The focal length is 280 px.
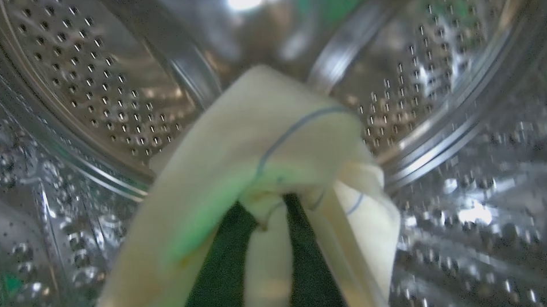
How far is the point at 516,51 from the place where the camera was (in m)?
0.239

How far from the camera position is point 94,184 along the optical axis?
0.889 feet

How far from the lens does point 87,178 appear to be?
0.886ft

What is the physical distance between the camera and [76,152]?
27.5cm

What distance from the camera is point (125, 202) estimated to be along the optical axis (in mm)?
276

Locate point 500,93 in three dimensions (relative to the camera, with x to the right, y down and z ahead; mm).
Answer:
(199, -53, 245)

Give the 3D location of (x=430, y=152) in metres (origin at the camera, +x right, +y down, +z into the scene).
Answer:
(0.156, -0.001, 0.284)

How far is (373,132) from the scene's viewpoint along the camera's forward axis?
0.306 metres

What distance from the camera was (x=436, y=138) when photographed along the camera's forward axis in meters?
0.283

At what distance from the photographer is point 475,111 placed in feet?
0.854

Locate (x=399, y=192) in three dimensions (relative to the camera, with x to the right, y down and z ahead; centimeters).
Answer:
(12.7, 4.0, 28.9)

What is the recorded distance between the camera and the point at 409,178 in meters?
0.289
